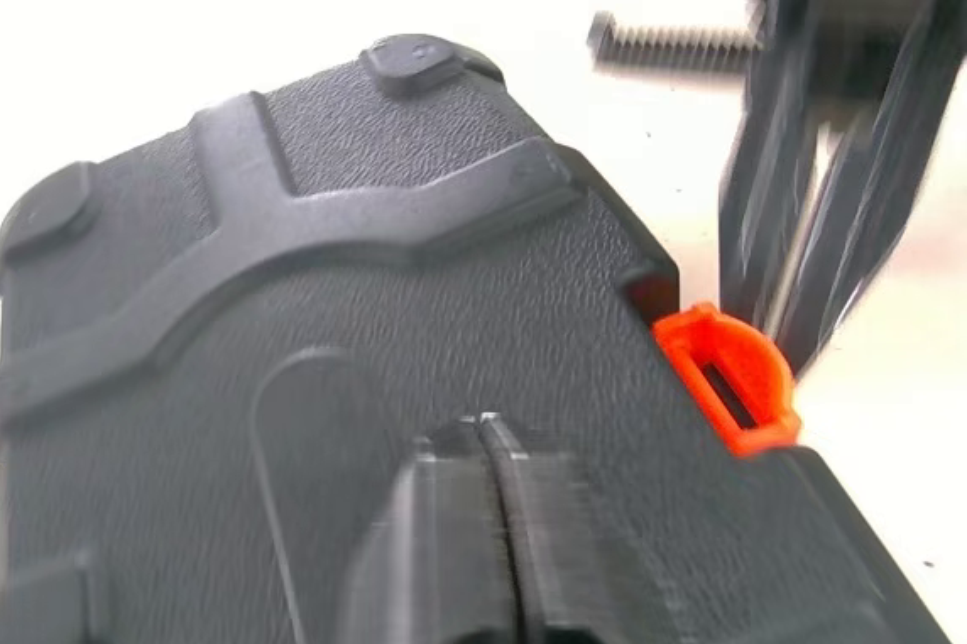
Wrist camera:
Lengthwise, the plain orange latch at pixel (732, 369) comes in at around 29 millimetres.
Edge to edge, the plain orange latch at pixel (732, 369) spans 16 millimetres.
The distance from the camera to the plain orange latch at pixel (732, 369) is 119 millimetres.
